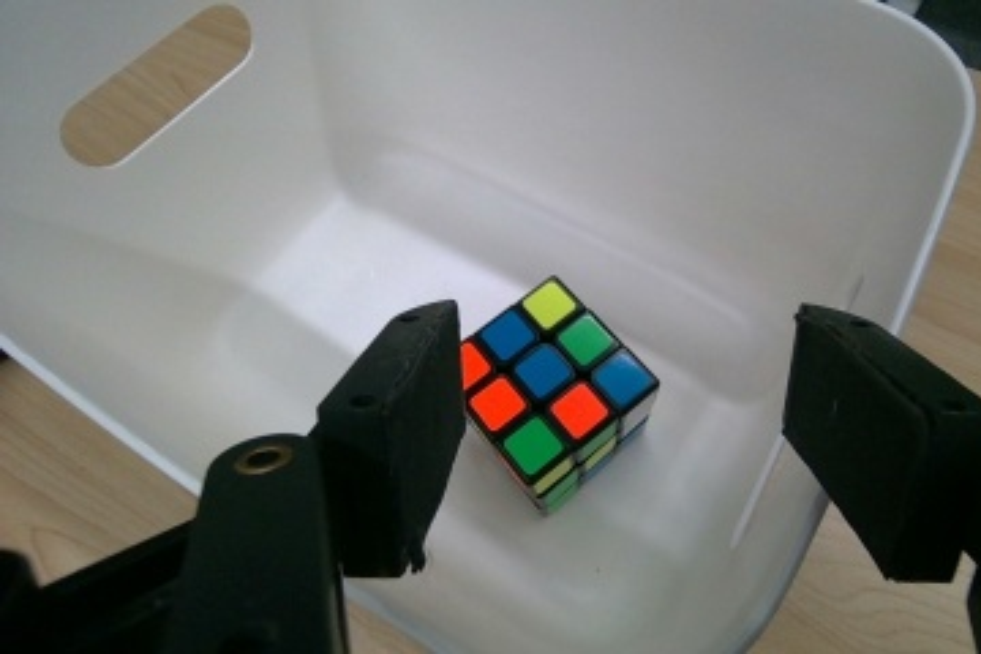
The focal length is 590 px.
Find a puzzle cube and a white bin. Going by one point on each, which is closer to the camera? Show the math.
Puzzle cube: at (559, 385), depth ~ 20.3 cm
White bin: at (688, 153), depth ~ 23.6 cm
Comparison: 20.3 < 23.6
Answer: puzzle cube
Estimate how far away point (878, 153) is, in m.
0.18
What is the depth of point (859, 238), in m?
0.21
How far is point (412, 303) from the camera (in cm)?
28.6
